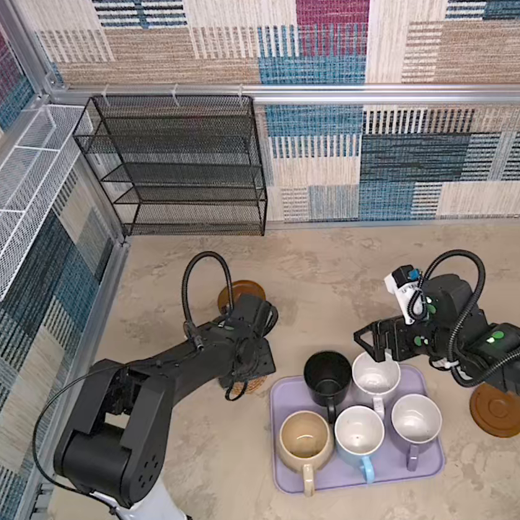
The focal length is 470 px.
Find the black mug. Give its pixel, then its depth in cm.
(326, 374), 89.3 cm
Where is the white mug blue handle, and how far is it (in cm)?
(359, 431), 87.0 cm
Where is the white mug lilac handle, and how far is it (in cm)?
(416, 419), 88.1 cm
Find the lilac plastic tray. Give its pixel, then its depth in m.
(358, 429), 0.871 m
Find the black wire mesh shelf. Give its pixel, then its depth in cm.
(168, 165), 112.1 cm
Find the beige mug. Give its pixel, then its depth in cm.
(305, 437), 86.9 cm
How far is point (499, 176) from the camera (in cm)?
117.1
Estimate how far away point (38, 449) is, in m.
0.920
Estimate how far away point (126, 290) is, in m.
1.108
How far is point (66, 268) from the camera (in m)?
1.028
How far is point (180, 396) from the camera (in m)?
0.566
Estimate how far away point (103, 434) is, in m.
0.485
